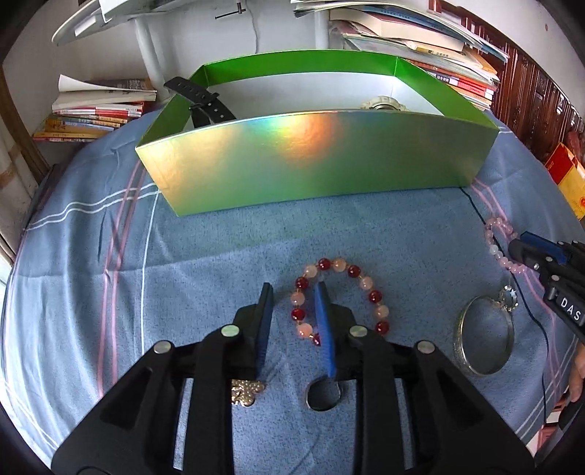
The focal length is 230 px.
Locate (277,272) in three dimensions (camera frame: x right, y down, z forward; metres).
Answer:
(-0.009, 0.025, 0.139)

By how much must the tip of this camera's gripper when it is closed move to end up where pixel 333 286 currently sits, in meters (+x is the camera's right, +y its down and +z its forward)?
(0.025, -0.002, 0.001)

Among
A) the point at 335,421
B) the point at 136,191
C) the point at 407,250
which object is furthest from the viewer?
the point at 136,191

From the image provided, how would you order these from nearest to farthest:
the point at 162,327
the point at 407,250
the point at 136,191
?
the point at 162,327 < the point at 407,250 < the point at 136,191

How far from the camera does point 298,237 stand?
0.496 feet

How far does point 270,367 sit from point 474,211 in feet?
0.67

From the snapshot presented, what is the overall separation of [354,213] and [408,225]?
43 mm

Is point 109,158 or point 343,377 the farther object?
point 109,158

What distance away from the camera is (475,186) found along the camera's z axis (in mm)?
169

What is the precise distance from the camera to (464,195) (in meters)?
0.16

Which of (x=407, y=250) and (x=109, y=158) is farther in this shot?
(x=109, y=158)

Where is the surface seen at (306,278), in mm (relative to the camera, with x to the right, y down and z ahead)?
(9, 29, 136)

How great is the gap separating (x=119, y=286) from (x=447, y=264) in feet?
0.81

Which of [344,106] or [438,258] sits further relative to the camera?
[344,106]

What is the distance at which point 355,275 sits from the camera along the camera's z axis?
13.4cm

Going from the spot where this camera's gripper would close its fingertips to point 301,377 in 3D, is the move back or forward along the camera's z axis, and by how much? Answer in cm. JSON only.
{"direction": "back", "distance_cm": 2.8}

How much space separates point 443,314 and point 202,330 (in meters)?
0.15

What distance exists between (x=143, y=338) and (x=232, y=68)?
1.002ft

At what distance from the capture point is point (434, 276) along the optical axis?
12.8 cm

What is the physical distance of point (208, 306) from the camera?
0.420 feet

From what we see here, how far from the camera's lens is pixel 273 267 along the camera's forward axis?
14.1 cm

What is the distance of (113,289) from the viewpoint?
0.439 ft

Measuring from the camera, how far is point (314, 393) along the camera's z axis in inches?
3.81

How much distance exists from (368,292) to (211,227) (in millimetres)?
118

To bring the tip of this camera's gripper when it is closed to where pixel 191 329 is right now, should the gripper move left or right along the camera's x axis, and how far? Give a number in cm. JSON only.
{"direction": "left", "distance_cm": 6.2}

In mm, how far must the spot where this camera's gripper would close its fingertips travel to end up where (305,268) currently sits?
17

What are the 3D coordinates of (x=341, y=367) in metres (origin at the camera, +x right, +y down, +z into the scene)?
(0.016, 0.045, 0.063)
